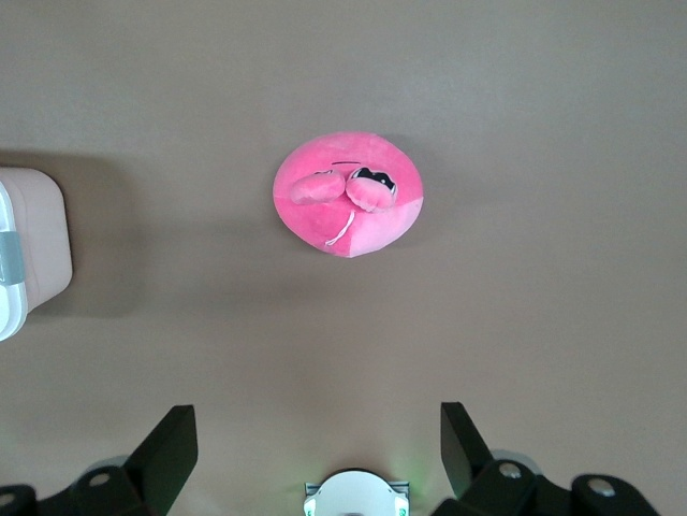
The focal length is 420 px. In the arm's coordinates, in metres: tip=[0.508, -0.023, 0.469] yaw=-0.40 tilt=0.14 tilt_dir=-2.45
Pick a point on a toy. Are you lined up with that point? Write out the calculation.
Toy: pixel (347, 192)
Where the gripper would land: (353, 240)
Offset right in the picture ~ -0.005 m
Offset up in the picture ~ 0.060 m
Picture right, in the arm's axes = (cos(yaw), sin(yaw)) = (cos(-0.40), sin(-0.40)) = (0.921, -0.389)
Picture up, in the arm's axes = (-sin(yaw), cos(yaw)) = (0.389, 0.921)
Move = offset right * picture right + offset up * picture up = -0.005 * (0.921, -0.389) + 0.060 * (0.389, 0.921) = (0.019, 0.057) m
Target = tip + move = (0.508, -0.023) + (0.019, 0.057) = (0.527, 0.034) m
Length of the move = sqrt(0.019**2 + 0.057**2) = 0.060 m
Lined up (within 0.02 m)? 0.060 >= 0.02, so no
